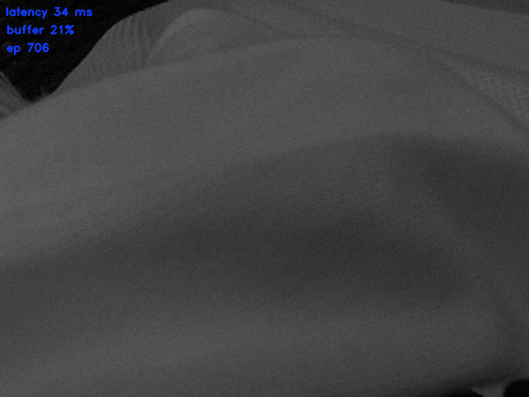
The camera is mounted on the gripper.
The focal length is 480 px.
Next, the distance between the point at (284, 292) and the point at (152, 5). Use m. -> 0.281
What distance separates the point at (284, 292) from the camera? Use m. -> 0.069
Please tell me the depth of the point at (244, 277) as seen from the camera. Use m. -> 0.068
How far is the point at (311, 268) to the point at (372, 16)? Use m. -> 0.299
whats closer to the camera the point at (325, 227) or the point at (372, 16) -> point at (325, 227)
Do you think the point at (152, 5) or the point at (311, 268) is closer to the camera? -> point at (311, 268)
